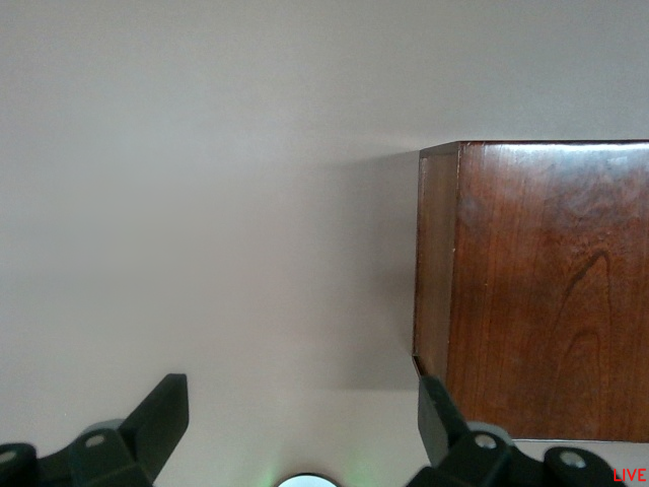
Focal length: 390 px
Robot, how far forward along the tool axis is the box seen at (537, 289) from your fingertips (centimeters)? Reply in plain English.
26.0 centimetres or so.
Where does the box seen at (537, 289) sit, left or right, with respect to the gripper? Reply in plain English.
Easy: right.
